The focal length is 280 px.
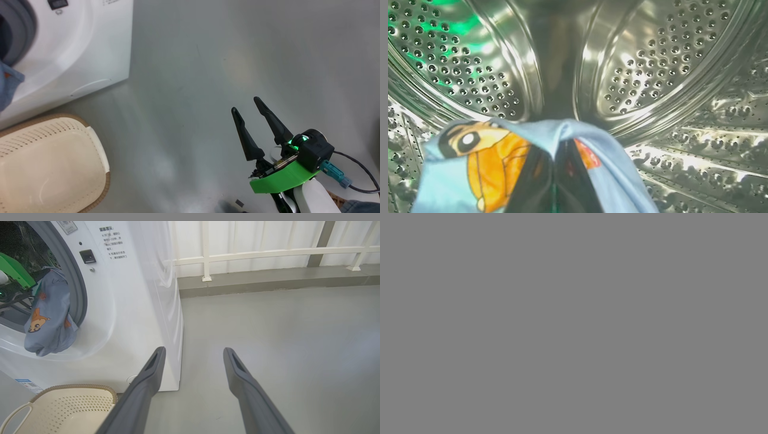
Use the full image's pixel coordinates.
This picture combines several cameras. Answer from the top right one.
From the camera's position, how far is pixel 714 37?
34.4 cm

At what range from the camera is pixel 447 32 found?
32.1 centimetres

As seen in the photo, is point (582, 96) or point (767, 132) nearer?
point (767, 132)

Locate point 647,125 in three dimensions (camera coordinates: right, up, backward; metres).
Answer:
(0.095, -0.027, -0.389)

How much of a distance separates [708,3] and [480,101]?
1.024 ft

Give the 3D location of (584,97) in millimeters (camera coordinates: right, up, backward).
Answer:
(9, 12, -373)

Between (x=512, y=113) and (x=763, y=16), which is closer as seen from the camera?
(x=763, y=16)

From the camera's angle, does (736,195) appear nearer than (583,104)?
Yes

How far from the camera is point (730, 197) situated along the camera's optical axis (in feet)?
0.925

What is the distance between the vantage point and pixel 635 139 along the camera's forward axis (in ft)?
1.283

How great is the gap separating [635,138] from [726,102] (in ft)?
0.399

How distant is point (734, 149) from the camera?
304 mm

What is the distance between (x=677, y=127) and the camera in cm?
37.0

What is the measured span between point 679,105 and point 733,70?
76mm

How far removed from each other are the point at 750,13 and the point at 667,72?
0.114 meters

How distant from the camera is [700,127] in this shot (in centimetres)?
34.8

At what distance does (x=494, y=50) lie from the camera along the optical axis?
0.345 meters
